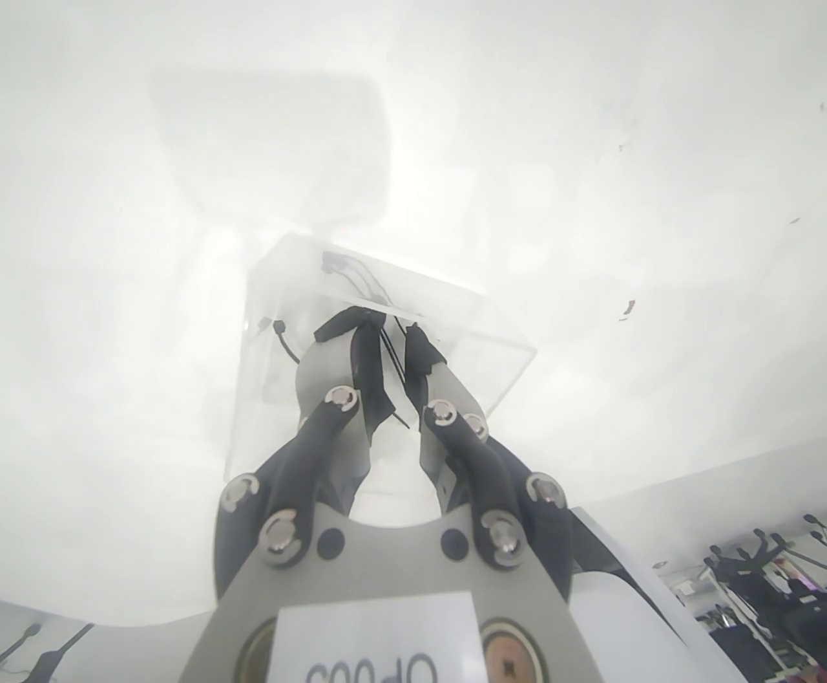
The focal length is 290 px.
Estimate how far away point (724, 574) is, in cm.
298.0
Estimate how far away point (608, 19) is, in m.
0.09
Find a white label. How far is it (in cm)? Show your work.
Pixel: (420, 639)
Edge pixels: (274, 637), (479, 637)
Span in pixels = 479 − 274 = 205 px
True span ≈ 3.3 cm
Distance = focal length × true span ÷ span in pixels = 290 × 3.3 ÷ 205 = 4.7 cm
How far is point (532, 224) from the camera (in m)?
0.12
